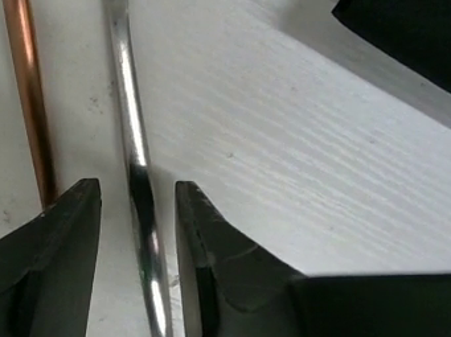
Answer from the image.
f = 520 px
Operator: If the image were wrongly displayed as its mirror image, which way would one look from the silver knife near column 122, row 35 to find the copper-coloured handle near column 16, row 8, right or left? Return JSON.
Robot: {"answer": "right"}
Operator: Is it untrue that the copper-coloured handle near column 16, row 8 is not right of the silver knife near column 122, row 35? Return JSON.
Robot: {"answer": "no"}
